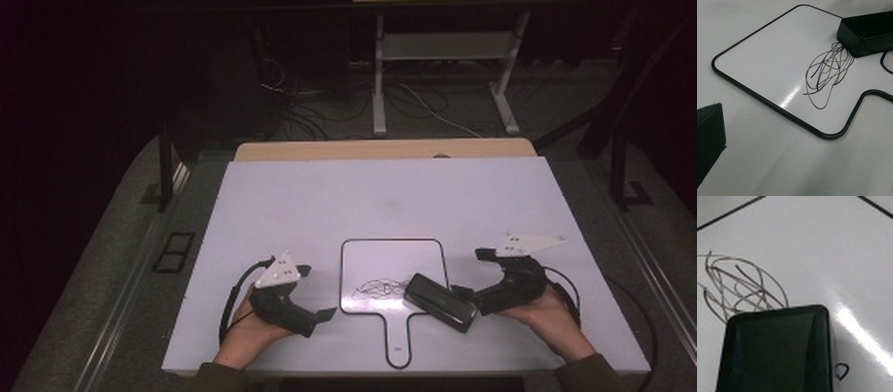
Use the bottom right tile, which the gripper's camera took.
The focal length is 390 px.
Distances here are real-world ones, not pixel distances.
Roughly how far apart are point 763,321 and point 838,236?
4.00 inches

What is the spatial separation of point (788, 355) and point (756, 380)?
0.017m

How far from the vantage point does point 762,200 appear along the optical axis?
0.994 ft

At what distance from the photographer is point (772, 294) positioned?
9.19 inches

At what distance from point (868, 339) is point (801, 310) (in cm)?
4.2

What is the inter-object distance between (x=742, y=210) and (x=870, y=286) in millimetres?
125

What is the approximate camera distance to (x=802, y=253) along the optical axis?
0.253m

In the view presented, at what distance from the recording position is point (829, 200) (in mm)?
287

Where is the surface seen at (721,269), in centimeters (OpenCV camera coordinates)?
(-4.6, -1.5, 25.8)

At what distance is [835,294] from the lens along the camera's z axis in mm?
224

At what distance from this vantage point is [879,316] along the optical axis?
0.206 m

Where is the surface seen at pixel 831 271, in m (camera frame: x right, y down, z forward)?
(0.023, -0.013, 0.237)

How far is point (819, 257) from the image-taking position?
0.247m

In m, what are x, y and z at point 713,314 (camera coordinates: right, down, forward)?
(-0.046, 0.012, 0.232)

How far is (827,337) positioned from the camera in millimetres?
169

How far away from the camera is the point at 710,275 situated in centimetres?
25.6
